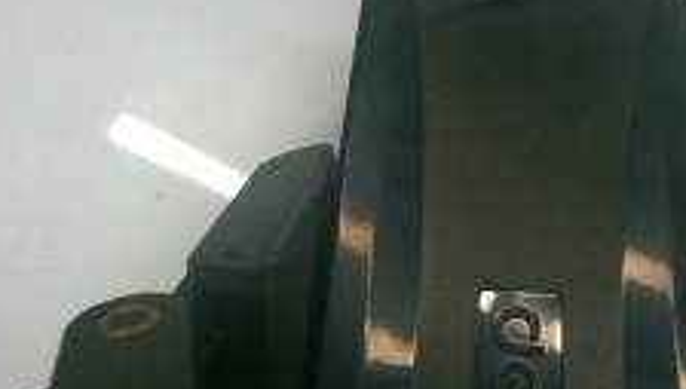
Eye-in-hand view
Operator: What is the depth value of the spot at (656, 228)?
Robot: approximately 7.3 cm
Operator: Could you figure out which of the spot at (675, 353) and the spot at (194, 142) is farther away?
Robot: the spot at (194, 142)
Operator: Give me the depth of the whiteboard at (44, 32).
Robot: approximately 13.6 cm
Operator: How distant is the spot at (194, 142) from the whiteboard at (44, 32)?
Robot: approximately 3.9 cm
